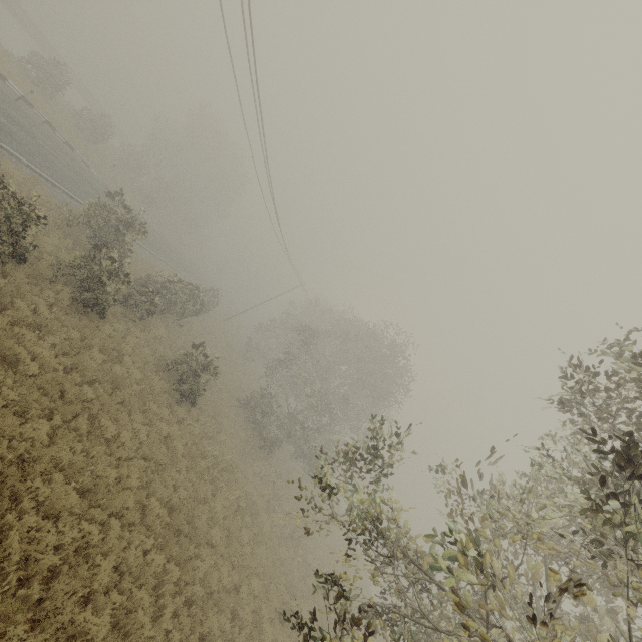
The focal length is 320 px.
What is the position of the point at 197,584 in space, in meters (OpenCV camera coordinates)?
(-3.95, 8.40, 10.24)

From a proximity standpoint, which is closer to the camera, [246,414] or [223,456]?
[223,456]

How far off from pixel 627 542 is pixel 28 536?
33.2ft

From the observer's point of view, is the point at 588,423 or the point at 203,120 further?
the point at 203,120

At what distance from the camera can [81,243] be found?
17812 mm

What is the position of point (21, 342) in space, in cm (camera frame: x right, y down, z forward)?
(-890, 64, 954)

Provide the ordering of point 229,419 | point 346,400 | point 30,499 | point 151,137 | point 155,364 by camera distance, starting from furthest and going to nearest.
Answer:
point 151,137 → point 346,400 → point 229,419 → point 155,364 → point 30,499

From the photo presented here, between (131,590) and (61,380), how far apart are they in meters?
6.27

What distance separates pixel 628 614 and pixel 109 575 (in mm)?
10077

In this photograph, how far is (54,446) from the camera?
808cm

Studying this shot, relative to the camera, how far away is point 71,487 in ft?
27.1

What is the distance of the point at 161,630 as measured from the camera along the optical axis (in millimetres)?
8117

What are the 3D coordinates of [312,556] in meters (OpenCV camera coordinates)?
(-0.56, 15.47, 21.11)

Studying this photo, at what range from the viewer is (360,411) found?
28.7 meters

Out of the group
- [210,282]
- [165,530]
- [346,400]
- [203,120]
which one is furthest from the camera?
[210,282]

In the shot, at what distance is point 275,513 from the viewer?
20469mm

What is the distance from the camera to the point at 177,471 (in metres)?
13.4

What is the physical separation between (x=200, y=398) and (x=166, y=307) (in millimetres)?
6835

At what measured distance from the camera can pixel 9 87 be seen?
20.9m

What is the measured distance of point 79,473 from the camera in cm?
908

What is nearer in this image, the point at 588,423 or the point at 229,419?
the point at 588,423

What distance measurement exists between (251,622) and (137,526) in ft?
20.9
